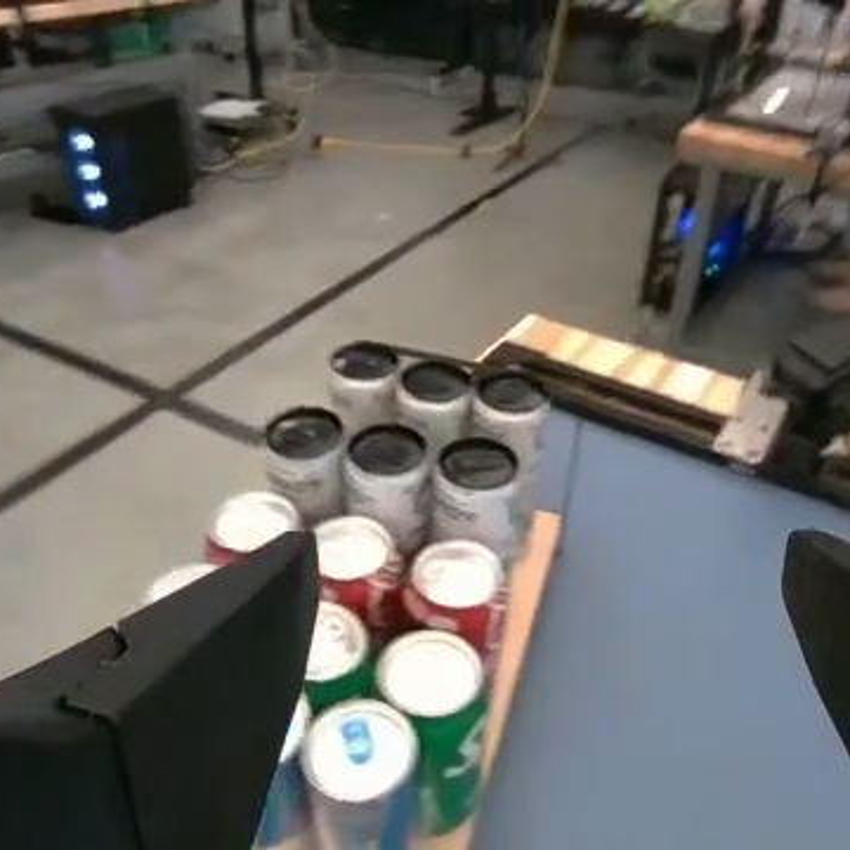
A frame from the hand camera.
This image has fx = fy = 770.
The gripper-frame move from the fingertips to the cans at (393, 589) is 66 mm left, 199 mm down and 316 mm forward.
